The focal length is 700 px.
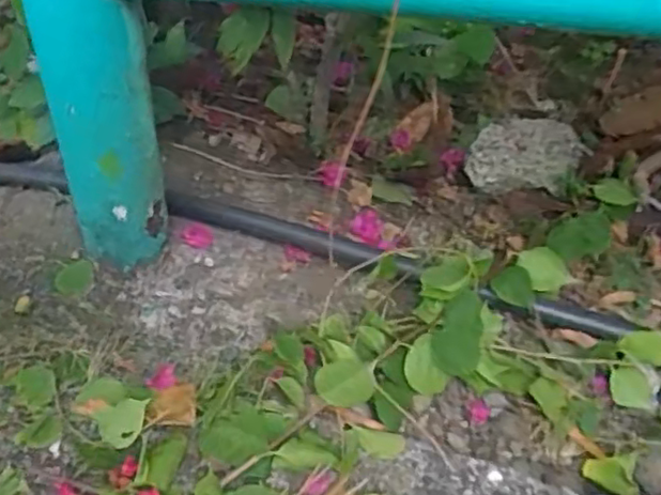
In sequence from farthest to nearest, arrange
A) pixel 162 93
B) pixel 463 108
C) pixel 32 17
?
1. pixel 463 108
2. pixel 162 93
3. pixel 32 17

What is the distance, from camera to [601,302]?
78.5 cm

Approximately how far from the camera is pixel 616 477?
0.619 m

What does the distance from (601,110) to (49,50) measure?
0.821m

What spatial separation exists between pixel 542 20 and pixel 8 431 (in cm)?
55.7

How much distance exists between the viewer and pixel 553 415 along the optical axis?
661 mm

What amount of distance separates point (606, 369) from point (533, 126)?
0.363 m

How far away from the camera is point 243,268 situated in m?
0.777

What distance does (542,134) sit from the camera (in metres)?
0.913

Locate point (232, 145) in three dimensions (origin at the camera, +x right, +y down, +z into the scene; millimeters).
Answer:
(-131, -136, 931)

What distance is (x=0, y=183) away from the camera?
35.27 inches

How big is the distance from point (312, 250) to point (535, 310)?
0.246 meters

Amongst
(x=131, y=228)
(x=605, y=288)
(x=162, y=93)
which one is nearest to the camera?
(x=131, y=228)

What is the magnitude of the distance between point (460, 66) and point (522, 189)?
19.5cm

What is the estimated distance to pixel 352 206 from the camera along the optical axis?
0.867m

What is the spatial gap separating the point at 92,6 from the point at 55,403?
35.3cm

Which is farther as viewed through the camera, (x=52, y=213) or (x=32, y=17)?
(x=52, y=213)

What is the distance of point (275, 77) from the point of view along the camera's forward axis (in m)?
1.171

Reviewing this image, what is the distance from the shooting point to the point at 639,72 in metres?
1.229

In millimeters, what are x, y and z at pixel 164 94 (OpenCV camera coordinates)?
(-230, -212, 961)

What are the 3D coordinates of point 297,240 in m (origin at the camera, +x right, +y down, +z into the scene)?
(-0.037, -0.008, 0.786)

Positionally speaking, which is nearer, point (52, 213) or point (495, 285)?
point (495, 285)

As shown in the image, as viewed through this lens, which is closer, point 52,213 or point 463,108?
point 52,213
